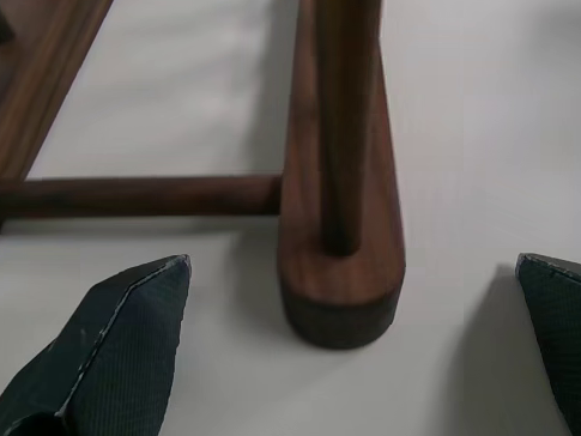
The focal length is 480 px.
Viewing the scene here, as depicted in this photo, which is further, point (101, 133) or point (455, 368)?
point (101, 133)

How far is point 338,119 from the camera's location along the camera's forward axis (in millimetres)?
64

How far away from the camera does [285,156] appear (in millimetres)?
99

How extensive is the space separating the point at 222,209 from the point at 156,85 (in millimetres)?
72

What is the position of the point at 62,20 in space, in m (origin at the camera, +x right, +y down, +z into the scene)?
(-0.073, -0.063, 0.154)

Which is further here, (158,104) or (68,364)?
(158,104)

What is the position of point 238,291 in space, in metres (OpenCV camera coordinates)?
(-0.011, 0.016, 0.105)

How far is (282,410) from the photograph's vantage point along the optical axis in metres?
0.089

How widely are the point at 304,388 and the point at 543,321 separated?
47 millimetres

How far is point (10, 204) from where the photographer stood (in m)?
0.110

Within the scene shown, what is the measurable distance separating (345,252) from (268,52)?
97 mm

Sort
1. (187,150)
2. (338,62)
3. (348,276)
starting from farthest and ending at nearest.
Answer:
(187,150) > (348,276) > (338,62)

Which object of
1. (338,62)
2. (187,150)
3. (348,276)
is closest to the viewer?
(338,62)

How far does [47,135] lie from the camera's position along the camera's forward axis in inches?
5.75

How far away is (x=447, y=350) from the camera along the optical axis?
9.4cm

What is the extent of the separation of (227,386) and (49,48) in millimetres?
117

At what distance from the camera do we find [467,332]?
0.096m

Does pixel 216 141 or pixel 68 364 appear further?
pixel 216 141

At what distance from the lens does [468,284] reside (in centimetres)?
10.3

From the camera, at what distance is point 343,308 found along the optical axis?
8.4cm

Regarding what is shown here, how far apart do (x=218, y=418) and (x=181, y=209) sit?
0.145 ft

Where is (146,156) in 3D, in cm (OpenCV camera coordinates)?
(-4.1, -1.8, 13.8)

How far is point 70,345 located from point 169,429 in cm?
3.4
